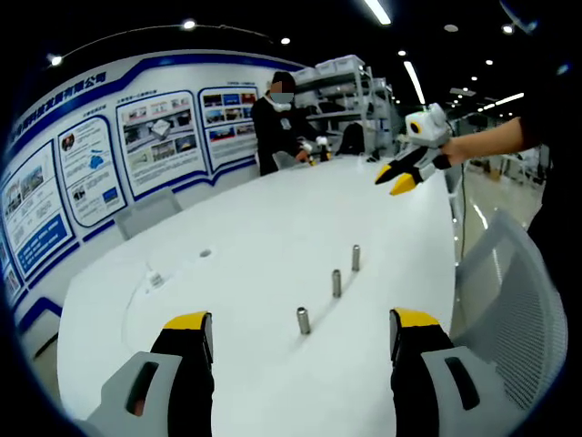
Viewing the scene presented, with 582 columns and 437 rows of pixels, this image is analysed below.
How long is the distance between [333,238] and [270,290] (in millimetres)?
220

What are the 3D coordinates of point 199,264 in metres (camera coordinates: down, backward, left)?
(0.112, -0.468, 0.265)

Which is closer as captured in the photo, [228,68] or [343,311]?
[343,311]

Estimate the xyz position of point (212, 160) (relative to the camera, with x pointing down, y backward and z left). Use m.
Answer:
(-0.774, -2.134, 1.047)

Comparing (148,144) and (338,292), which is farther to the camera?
(148,144)

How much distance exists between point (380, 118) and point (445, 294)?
3.291 meters

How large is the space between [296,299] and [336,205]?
1.444 ft

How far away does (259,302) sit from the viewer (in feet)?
1.101

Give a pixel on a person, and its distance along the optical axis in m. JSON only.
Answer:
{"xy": [280, 123], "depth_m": 1.458}

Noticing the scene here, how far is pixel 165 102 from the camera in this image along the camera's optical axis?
4.743 feet

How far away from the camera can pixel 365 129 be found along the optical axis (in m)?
1.929

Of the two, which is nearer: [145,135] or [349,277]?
[349,277]

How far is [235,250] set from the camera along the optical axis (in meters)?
0.510

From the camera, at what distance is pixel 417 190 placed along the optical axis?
72.4 centimetres

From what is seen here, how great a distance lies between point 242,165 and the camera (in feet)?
8.157

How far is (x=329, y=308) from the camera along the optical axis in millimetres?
304

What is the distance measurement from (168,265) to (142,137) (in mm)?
1833

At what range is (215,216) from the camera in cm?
78.5

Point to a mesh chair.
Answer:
[509, 301]
